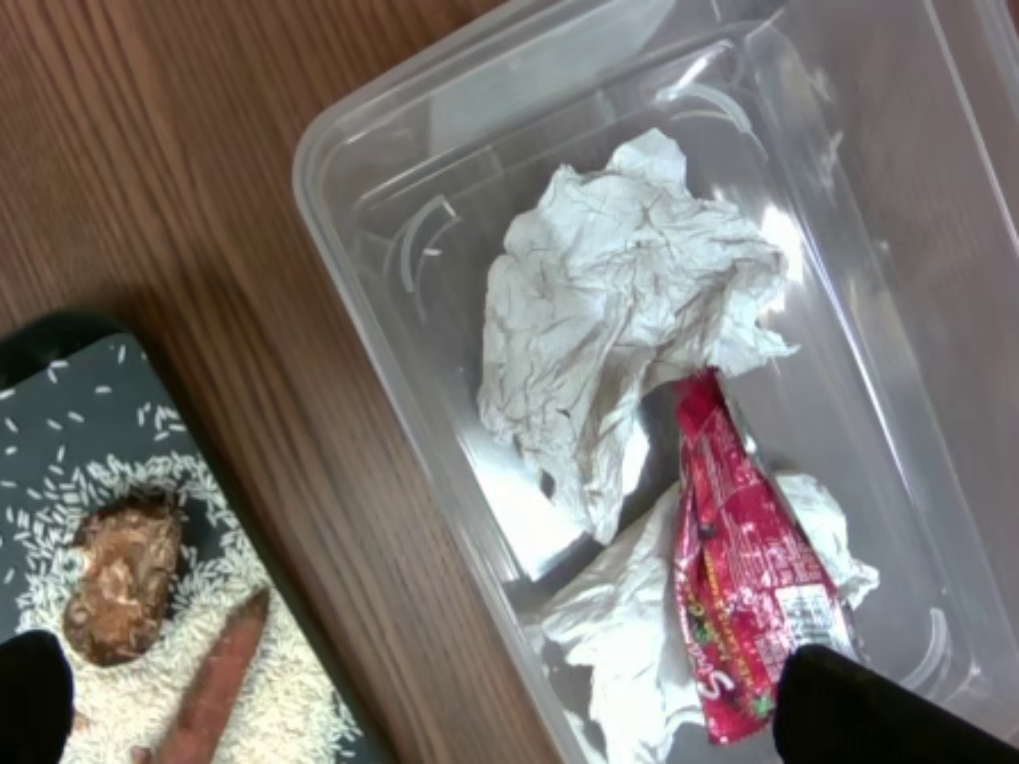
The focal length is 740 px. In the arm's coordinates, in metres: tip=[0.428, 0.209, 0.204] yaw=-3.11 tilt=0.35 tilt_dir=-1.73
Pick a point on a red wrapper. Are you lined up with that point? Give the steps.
Red wrapper: at (760, 607)
Going straight down, the gripper lands at: (389, 434)
Gap right in the image ≈ 0.135 m
Gap up in the image ≈ -0.057 m
Image right, in the arm's axes = (cos(yaw), sin(yaw)) = (cos(-3.11), sin(-3.11)) = (-1.000, -0.032)
Image up, in the arm's axes = (-sin(yaw), cos(yaw)) = (0.032, -1.000)
Move = gap right × image right + gap up × image up = 0.135 × (-1.000, -0.032) + (-0.057) × (0.032, -1.000) = (-0.137, 0.053) m
Target = tip + move = (0.428, 0.209) + (-0.137, 0.053) = (0.291, 0.262) m
Distance to move = √((-0.137)² + 0.053²) = 0.147 m
Lined up (within 0.02 m)? 0.147 ≥ 0.02, so no
